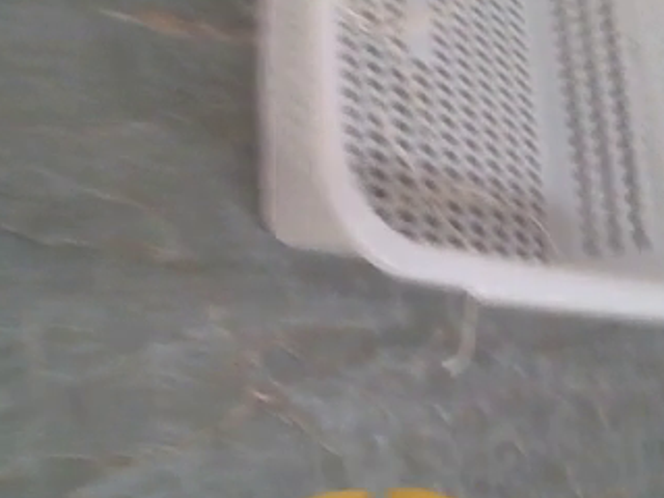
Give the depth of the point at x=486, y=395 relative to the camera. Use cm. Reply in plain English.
Measured from the camera, the point at x=486, y=395 is 40.3 cm away.
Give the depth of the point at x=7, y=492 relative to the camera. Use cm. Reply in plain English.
Measured from the camera, the point at x=7, y=492 is 27.4 cm away.
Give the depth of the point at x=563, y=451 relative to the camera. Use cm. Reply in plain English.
Measured from the camera, the point at x=563, y=451 is 42.4 cm away.
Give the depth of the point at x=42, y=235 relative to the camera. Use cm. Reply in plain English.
Measured from the camera, the point at x=42, y=235 is 30.0 cm away.
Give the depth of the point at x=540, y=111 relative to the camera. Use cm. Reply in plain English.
Measured from the camera, the point at x=540, y=111 is 47.0 cm away.
